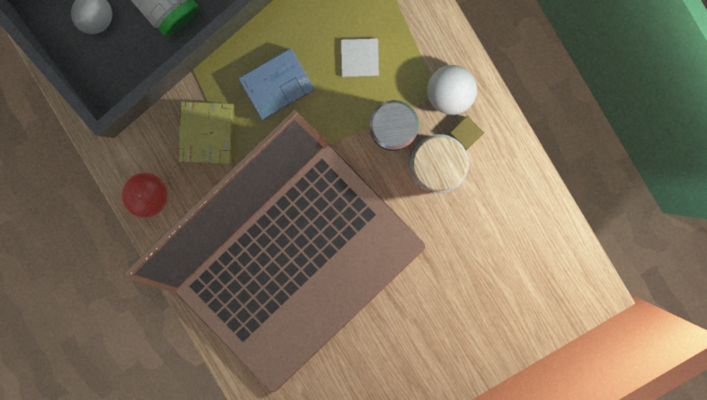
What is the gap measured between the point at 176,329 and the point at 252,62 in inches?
37.56

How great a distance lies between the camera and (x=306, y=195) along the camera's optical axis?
1817mm

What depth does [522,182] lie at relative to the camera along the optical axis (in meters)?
1.828

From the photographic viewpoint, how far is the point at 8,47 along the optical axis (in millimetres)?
2625

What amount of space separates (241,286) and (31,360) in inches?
38.67

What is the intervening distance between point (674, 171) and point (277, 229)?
83.3 cm

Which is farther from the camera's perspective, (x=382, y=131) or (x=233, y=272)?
(x=233, y=272)

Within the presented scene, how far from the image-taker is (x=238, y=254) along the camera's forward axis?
5.974 ft

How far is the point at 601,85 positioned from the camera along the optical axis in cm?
247.0

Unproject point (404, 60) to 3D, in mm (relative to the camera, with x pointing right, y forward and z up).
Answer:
(73, 1824, 199)

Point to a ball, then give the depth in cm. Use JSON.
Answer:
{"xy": [452, 89], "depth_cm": 175.4}

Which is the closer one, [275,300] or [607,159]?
[275,300]

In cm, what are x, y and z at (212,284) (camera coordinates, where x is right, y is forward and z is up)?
(-20.1, 182.2, -12.1)

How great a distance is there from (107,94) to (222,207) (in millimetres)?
274

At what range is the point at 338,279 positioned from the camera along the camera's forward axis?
1.820 m

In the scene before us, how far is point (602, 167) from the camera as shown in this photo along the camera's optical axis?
8.563 ft

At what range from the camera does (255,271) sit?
1.821 meters

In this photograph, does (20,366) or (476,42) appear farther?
(20,366)
